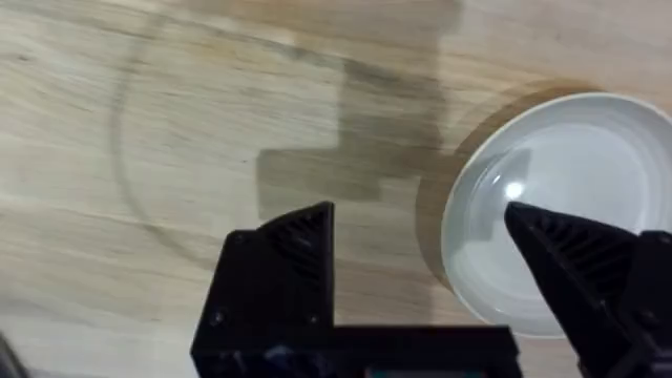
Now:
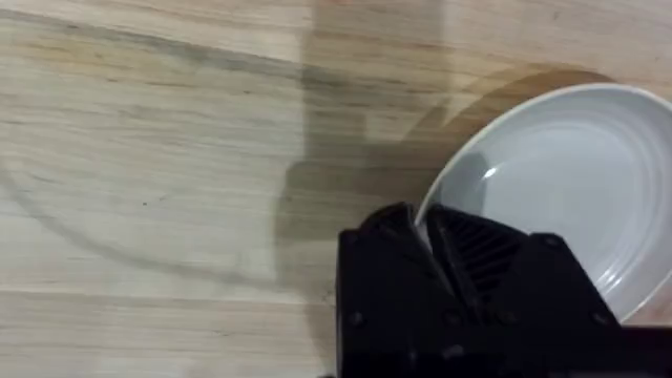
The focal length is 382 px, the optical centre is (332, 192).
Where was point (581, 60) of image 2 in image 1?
[581, 72]
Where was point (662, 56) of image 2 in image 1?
[649, 71]
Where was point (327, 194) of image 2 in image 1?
[378, 165]
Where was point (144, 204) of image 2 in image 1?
[244, 161]
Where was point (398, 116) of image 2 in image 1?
[436, 106]
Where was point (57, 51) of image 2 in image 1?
[206, 48]
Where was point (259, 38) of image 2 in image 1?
[340, 45]
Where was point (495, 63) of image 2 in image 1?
[512, 71]
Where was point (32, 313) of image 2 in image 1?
[150, 241]
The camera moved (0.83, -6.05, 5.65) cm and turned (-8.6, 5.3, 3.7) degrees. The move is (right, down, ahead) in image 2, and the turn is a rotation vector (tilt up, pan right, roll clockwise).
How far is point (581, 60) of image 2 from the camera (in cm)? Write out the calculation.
In image 1: (581, 72)
Lens distortion: small
Without the rotation = (581, 72) rotated by (8.6, -5.3, -3.7) degrees = (537, -1)
Parallax in y = -1 − 60 = -61 px
Pixels from centre = -1 − 192 = -193 px
Depth = (focal length × move down − pixels from centre × move ahead) ÷ parallax = (382 × (-6.05) − (-193) × 5.65) ÷ (-61) = (-2311.1 − (-1090.45)) ÷ (-61) = -1220.65 ÷ (-61) = 20.0 cm
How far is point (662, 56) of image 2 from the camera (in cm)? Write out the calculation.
In image 1: (649, 71)
Lens distortion: small
Without the rotation = (649, 71) rotated by (8.6, -5.3, -3.7) degrees = (601, -4)
Parallax in x = 601 − 662 = -61 px
Pixels from centre = 601 − 332 = 269 px
Depth = (focal length × move right − pixels from centre × move ahead) ÷ parallax = (382 × 0.83 − 269 × 5.65) ÷ (-61) = (317.06 − 1519.85) ÷ (-61) = -1202.79 ÷ (-61) = 19.7 cm
